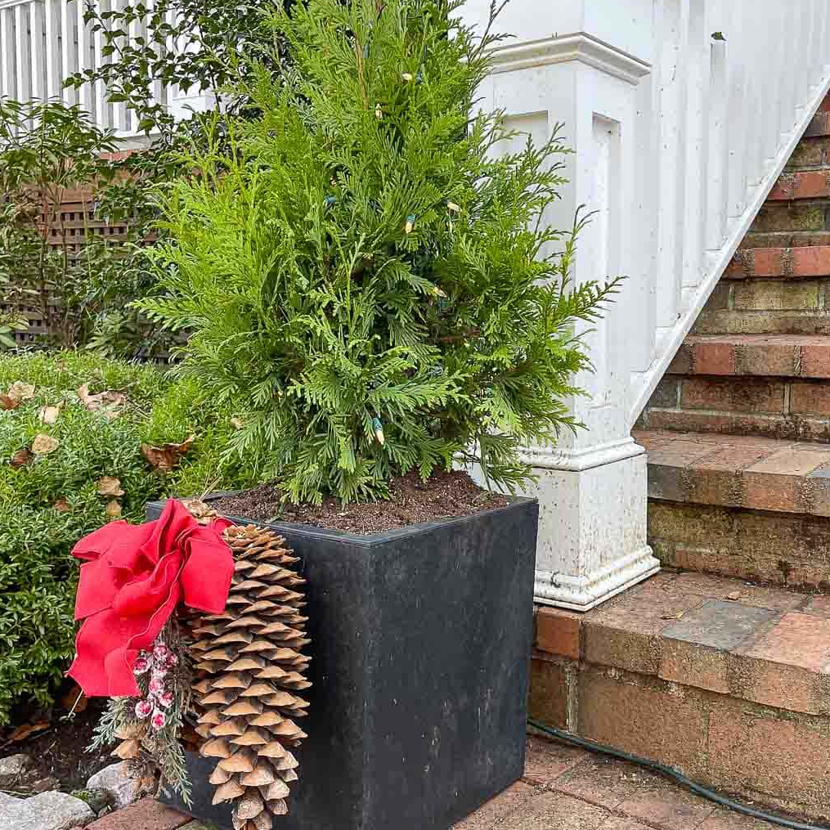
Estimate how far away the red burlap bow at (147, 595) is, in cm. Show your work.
Endpoints: (123, 520), (123, 697)
Actual size ≈ 23.0 cm
Size in pixels = 697 - 520 = 177 px
Focal length ≈ 940 px
Distance = focal length × actual size / size in pixels = 940 × 23.0 / 177 = 122.1 cm
